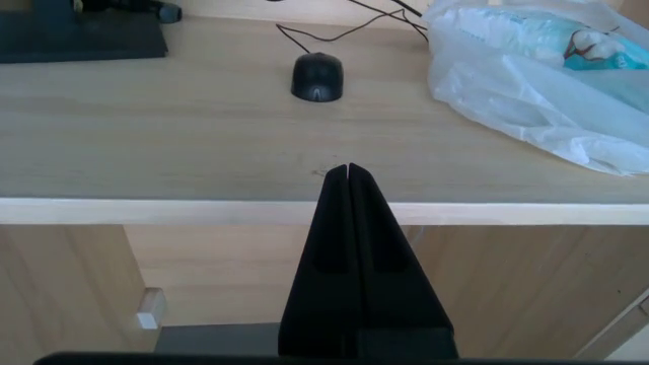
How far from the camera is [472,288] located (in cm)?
62.9

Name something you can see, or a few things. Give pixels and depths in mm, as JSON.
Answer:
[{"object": "shopping bag", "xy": [548, 81], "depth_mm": 272}]

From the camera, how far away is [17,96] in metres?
0.31

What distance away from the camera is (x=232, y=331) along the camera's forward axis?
1060 millimetres

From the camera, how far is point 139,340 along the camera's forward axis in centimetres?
86.6

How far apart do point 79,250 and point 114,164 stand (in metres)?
0.49

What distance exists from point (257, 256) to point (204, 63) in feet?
2.02

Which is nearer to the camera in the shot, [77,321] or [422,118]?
[422,118]

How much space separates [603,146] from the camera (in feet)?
0.83

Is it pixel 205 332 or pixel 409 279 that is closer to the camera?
pixel 409 279

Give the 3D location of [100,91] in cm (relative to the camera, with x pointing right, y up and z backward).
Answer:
(-21.0, 9.9, -32.3)

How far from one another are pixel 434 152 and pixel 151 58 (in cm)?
34.6

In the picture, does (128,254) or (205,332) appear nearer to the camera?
(128,254)

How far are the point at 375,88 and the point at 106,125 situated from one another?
26.1cm

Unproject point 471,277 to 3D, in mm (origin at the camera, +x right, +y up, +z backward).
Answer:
(301, -165, -630)

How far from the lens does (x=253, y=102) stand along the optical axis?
0.32 meters

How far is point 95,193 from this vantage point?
8.37 inches

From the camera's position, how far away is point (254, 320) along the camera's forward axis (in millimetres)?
1100
